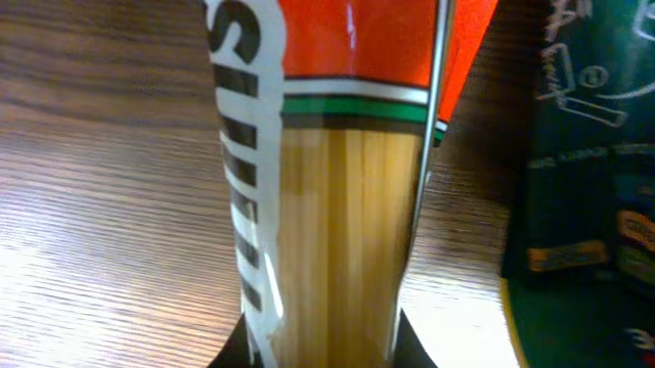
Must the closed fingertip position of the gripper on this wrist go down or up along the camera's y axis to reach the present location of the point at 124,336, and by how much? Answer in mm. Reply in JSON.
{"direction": "down", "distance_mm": 25}

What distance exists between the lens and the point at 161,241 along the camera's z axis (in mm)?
120

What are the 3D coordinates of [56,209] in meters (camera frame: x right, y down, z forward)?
(-0.100, 0.010, 0.123)

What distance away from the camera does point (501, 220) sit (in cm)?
10.5

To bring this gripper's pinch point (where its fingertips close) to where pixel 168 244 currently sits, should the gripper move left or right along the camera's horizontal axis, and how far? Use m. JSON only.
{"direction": "left", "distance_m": 0.056}

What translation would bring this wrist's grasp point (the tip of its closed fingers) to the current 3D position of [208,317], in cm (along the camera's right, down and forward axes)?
(-3.0, 0.1, -0.8)

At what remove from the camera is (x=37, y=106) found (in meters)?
0.12

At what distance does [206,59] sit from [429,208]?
0.09m

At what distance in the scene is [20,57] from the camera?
0.12 metres

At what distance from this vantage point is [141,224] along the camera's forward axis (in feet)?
0.39

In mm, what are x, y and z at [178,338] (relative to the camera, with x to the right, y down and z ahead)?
(-31, 33, 70)

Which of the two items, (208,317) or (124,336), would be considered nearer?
(208,317)

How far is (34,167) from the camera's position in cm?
12.2

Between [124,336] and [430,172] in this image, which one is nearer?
[430,172]

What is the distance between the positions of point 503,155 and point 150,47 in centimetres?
12.0

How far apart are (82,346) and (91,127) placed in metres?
0.09

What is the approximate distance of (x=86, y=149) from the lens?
11.9 cm

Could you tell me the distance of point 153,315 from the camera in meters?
0.12

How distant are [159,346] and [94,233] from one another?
0.08m

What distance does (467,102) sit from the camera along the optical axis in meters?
0.10

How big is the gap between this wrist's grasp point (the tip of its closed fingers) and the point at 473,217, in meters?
0.05

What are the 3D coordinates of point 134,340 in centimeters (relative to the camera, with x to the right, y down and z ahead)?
(-7.3, 6.1, 12.7)

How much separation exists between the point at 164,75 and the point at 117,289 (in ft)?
0.27

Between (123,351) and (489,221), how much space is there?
0.469 feet
